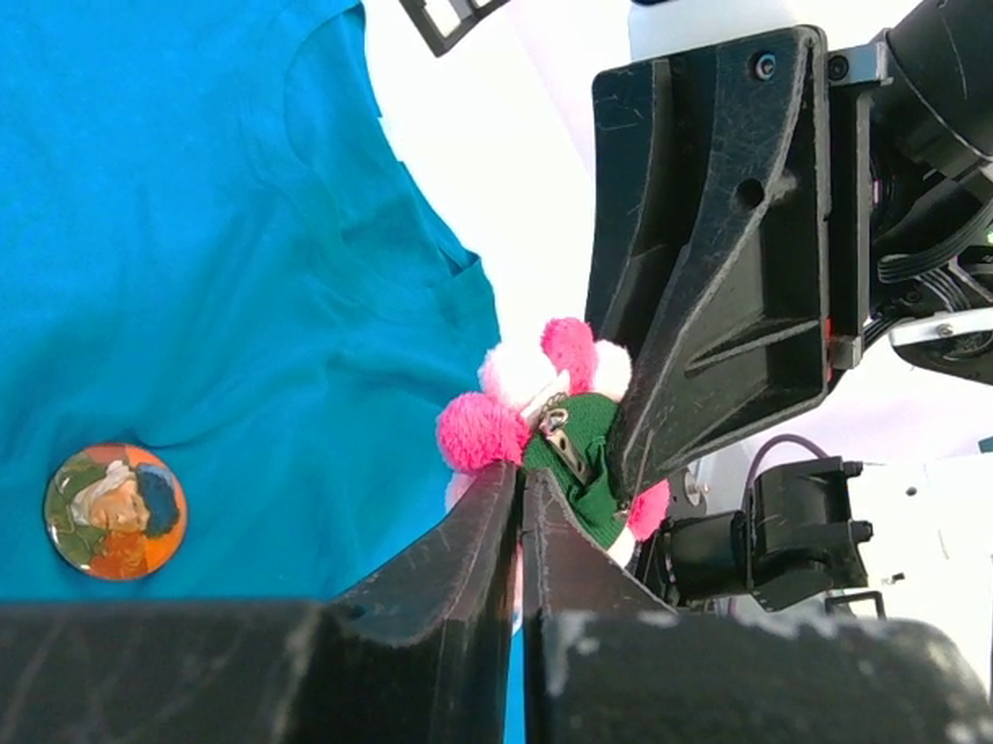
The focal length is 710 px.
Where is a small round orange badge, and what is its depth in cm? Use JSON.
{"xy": [116, 500], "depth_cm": 21.8}
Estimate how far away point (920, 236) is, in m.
0.27
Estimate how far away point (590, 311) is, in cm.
18.9
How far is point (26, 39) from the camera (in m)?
0.23
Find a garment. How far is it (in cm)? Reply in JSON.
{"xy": [168, 275], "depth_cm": 25.5}
